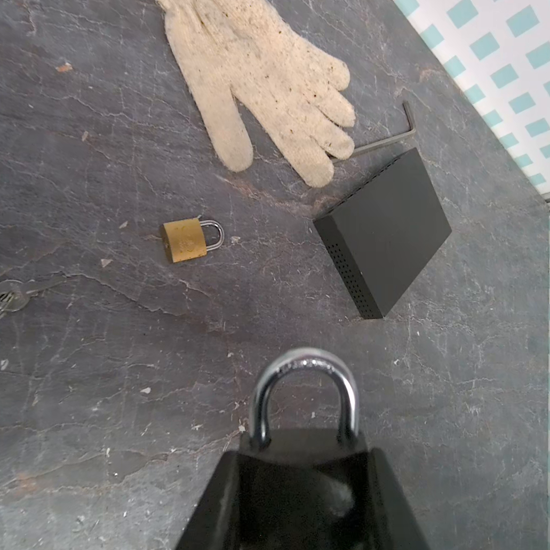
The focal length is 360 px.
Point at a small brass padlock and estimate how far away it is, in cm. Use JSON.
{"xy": [185, 246], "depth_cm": 23.3}
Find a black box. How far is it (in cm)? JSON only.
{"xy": [384, 230], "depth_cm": 33.7}
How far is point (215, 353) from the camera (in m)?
0.247
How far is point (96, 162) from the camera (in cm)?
21.8
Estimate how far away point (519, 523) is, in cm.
45.8
